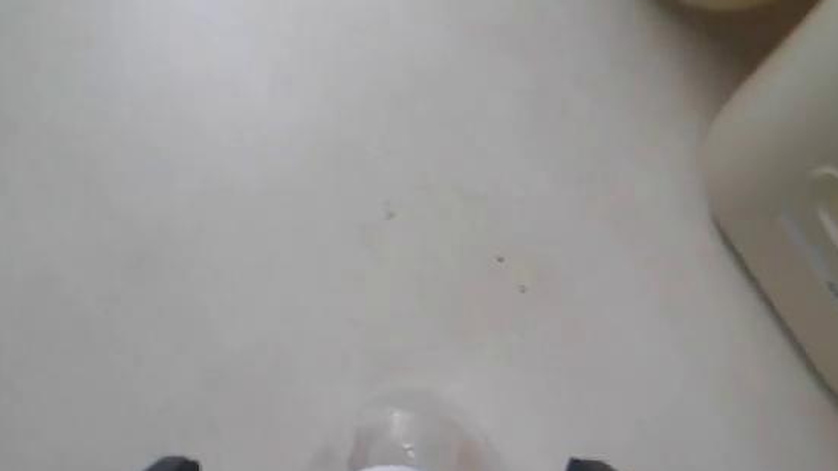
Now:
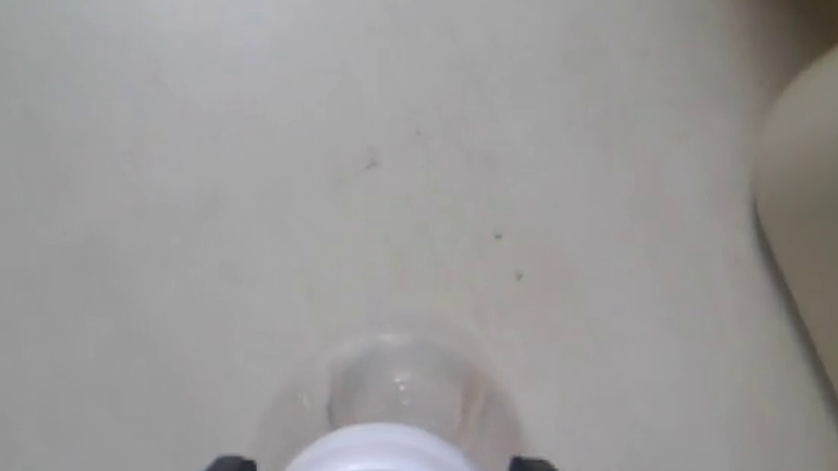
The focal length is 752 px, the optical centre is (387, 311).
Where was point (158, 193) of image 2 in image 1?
[223, 259]
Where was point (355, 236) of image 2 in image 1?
[383, 273]
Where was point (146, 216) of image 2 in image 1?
[215, 279]
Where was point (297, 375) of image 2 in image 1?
[350, 392]
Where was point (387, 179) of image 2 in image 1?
[404, 225]
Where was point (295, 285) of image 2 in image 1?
[340, 319]
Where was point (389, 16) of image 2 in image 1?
[389, 95]
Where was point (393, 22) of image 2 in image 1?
[393, 99]
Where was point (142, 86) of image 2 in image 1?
[202, 177]
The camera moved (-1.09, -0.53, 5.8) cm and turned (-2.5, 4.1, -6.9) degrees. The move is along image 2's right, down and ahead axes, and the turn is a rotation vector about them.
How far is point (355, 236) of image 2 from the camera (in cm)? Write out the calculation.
Match in image 1: (383, 273)
Lens distortion: small
Without the rotation = (383, 273) rotated by (2.5, -4.1, 6.9) degrees = (336, 236)
Parallax in x = 336 - 355 = -19 px
Pixels from centre = 336 - 387 = -51 px
Depth = (focal length × move right - pixels from centre × move ahead) / parallax = (752 × (-1.09) - (-51) × 5.8) / (-19) = (-819.68 - (-295.8)) / (-19) = -523.88 / (-19) = 27.6 cm
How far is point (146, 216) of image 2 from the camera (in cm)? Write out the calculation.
Match in image 1: (215, 279)
Lens distortion: small
Without the rotation = (215, 279) rotated by (2.5, -4.1, 6.9) degrees = (164, 221)
Parallax in x = 164 - 146 = 18 px
Pixels from centre = 164 - 387 = -223 px
Depth = (focal length × move right - pixels from centre × move ahead) / parallax = (752 × (-1.09) - (-223) × 5.8) / 18 = (-819.68 - (-1293.4)) / 18 = 473.72 / 18 = 26.3 cm
